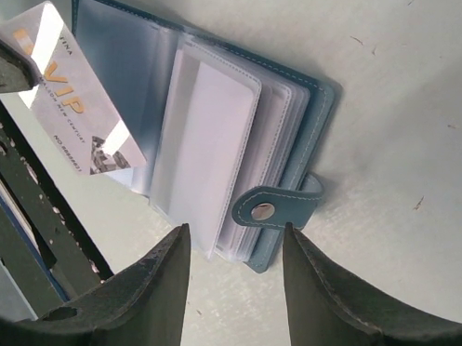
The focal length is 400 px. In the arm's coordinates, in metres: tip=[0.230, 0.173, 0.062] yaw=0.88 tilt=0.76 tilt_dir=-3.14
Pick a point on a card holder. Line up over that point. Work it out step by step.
Card holder: at (229, 118)
Going straight down, the gripper lands at: (248, 225)
Gap right in the picture ≈ -0.022 m
Gap up in the picture ≈ 0.036 m
Picture right, in the arm's axes = (cos(yaw), sin(yaw)) = (cos(0.88), sin(0.88)) = (0.637, 0.771)
Picture up, in the arm's axes = (-sin(yaw), cos(yaw)) = (-0.771, 0.637)
Move = gap right · picture right + gap up · picture up = -0.022 · (0.637, 0.771) + 0.036 · (-0.771, 0.637) = (-0.042, 0.006) m
New position = tip + move = (0.230, 0.173) + (-0.042, 0.006) = (0.188, 0.179) m
Length of the move = √((-0.042)² + 0.006²) = 0.042 m
Lined up before the move (within 0.02 m)? 0.042 ≥ 0.02, so no
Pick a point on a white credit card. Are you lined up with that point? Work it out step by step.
White credit card: at (70, 104)
Going straight down, the gripper lands at: (248, 225)
Gap right in the picture ≈ -0.106 m
Gap up in the picture ≈ 0.038 m
Picture right, in the arm's axes = (cos(yaw), sin(yaw)) = (cos(0.88), sin(0.88)) = (0.637, 0.771)
Picture up, in the arm's axes = (-sin(yaw), cos(yaw)) = (-0.771, 0.637)
Move = gap right · picture right + gap up · picture up = -0.106 · (0.637, 0.771) + 0.038 · (-0.771, 0.637) = (-0.097, -0.058) m
New position = tip + move = (0.230, 0.173) + (-0.097, -0.058) = (0.133, 0.115) m
Length of the move = √((-0.097)² + (-0.058)²) = 0.113 m
Lined up (within 0.02 m)? 0.113 ≥ 0.02, so no
